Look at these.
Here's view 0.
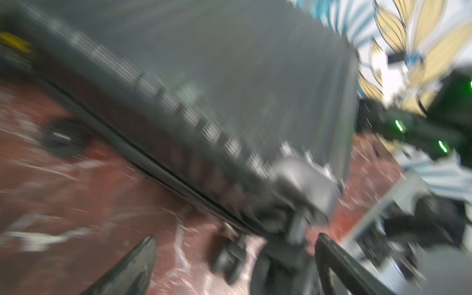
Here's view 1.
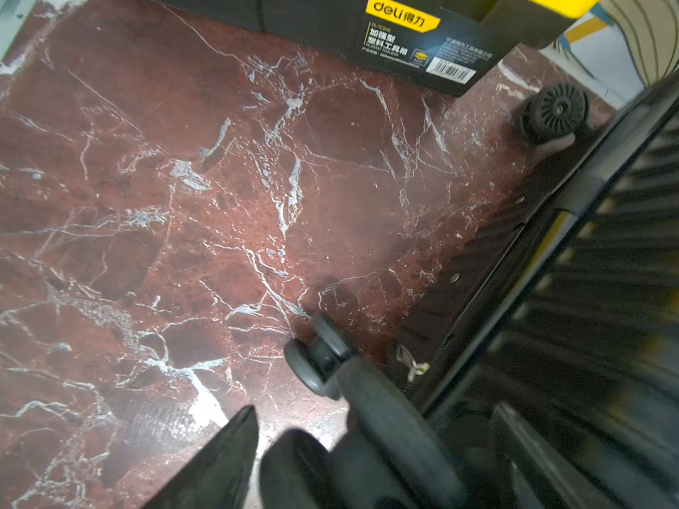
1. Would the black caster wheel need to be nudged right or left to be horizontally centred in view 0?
Right
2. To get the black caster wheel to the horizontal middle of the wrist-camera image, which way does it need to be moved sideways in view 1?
Left
